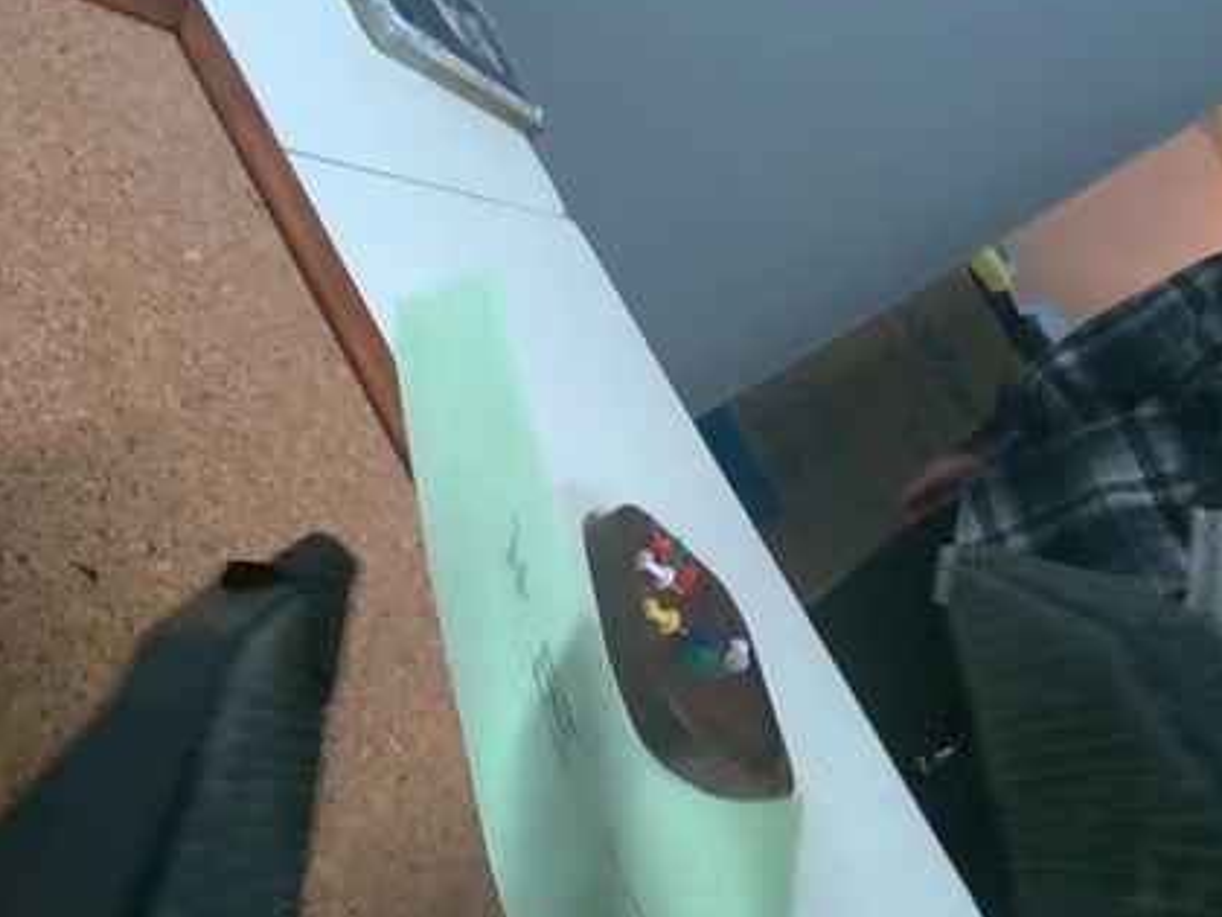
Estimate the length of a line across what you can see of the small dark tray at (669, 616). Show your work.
Physical span ≈ 10.3 cm
Opposite edges: (634, 508), (730, 798)
Apparent span = √((730 − 634)² + (798 − 508)²) = 305 px
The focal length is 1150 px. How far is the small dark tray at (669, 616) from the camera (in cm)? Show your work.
Depth = focal length × physical span / apparent span = 1150 × 10.3 / 305 = 38.8 cm
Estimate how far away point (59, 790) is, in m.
0.068
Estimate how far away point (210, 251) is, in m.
0.235
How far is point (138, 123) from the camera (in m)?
0.235
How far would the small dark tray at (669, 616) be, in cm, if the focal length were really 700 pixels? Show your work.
Depth = focal length × physical span / apparent span = 700 × 10.3 / 305 = 23.6 cm
